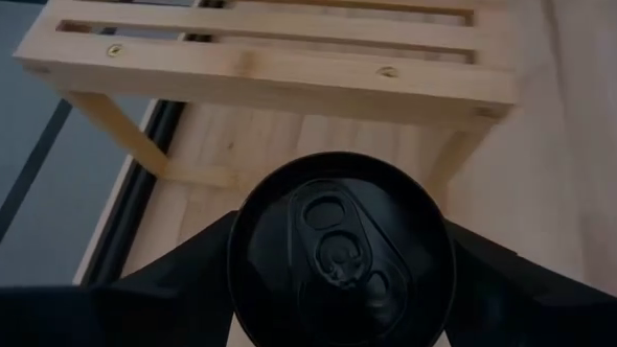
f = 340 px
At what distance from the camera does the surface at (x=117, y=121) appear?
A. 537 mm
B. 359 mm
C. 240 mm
C.
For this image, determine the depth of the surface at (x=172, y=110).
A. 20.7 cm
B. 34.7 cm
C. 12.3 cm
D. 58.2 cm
B.
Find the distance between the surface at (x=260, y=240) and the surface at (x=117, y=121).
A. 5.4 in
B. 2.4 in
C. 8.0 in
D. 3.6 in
C.
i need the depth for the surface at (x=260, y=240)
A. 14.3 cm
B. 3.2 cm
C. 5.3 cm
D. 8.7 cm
D.
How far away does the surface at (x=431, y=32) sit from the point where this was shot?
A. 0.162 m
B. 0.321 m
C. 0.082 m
A.
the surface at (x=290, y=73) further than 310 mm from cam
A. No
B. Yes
A.
